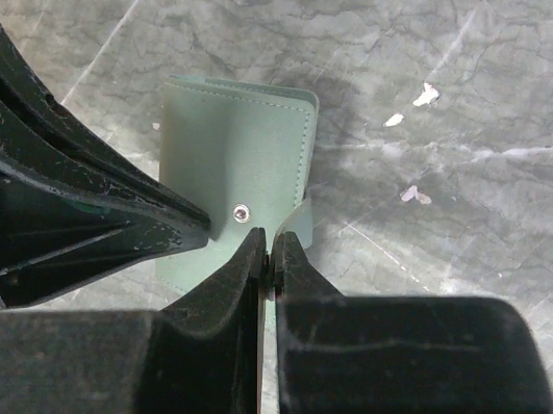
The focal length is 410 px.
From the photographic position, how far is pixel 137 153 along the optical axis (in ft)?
0.717

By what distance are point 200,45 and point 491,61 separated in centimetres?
12.6

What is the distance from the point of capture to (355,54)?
0.166 meters

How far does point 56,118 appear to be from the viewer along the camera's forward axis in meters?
0.134

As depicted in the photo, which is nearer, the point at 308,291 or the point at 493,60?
the point at 308,291

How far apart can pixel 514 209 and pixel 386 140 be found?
5.8 centimetres

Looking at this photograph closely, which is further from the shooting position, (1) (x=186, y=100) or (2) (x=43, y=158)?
(1) (x=186, y=100)

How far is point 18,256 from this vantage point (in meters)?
0.142

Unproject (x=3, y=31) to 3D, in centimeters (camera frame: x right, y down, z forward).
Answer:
(-8.0, -5.2, 12.0)

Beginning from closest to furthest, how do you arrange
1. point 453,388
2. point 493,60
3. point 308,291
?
point 453,388 → point 308,291 → point 493,60

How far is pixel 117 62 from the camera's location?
209 mm

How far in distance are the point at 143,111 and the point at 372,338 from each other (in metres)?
0.203

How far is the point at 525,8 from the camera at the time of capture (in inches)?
5.55

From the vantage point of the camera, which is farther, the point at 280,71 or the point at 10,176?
the point at 280,71

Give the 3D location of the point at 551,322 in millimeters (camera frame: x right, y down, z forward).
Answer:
(113, 48, 166)

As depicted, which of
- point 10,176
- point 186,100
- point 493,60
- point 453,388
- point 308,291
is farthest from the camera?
point 186,100

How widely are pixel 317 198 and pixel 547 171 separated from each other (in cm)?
9.3

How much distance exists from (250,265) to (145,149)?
5.24 inches

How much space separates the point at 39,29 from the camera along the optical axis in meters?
0.222

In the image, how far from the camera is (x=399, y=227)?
0.178m

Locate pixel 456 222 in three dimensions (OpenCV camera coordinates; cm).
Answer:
(7.5, 0.6, 16.9)

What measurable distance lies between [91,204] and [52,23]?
13.2 centimetres

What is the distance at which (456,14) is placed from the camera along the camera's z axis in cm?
14.9
